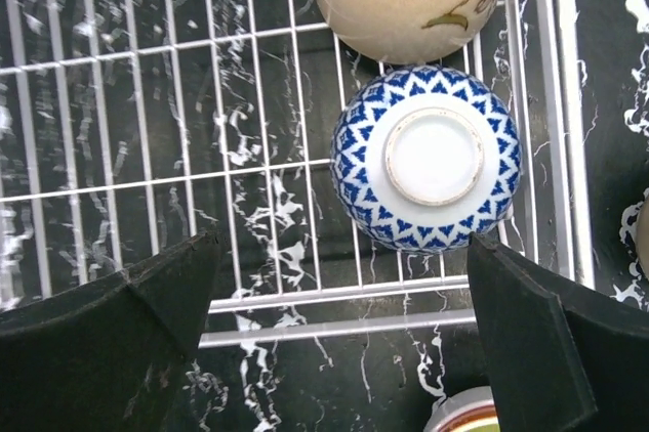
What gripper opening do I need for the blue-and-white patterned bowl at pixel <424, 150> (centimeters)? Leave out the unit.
10
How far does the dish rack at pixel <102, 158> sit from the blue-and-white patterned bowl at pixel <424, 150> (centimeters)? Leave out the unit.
26
